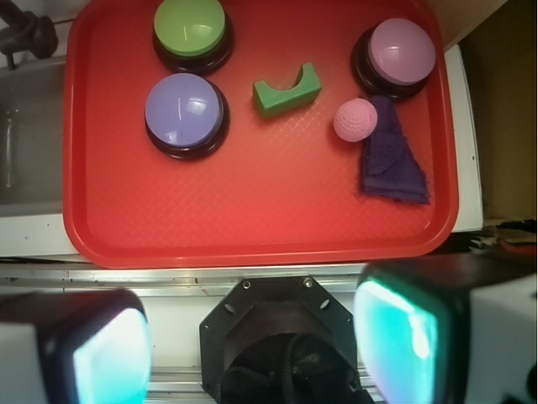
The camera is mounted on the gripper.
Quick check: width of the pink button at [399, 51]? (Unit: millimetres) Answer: Approximately 70 millimeters.
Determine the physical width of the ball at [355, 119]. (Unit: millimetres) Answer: Approximately 42 millimeters.
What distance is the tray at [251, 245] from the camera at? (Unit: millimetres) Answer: Approximately 294 millimeters.
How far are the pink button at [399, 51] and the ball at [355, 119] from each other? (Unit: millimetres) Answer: Approximately 84 millimeters.
